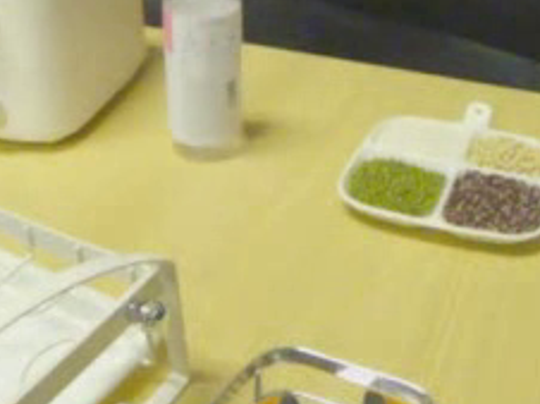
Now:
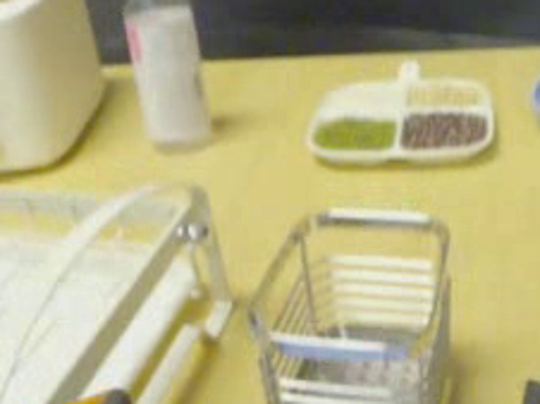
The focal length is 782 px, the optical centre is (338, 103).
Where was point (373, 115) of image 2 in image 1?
[424, 163]
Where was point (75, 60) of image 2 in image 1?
[110, 26]
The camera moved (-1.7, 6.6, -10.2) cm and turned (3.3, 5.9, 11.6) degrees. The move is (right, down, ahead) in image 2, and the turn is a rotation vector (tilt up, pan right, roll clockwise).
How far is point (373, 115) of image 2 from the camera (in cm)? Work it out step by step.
In image 1: (424, 163)
Lens distortion: too large to triangulate
Depth ≈ 68.7 cm
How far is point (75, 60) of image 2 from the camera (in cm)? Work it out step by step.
In image 1: (110, 26)
Lens distortion: too large to triangulate
Depth ≈ 74.3 cm
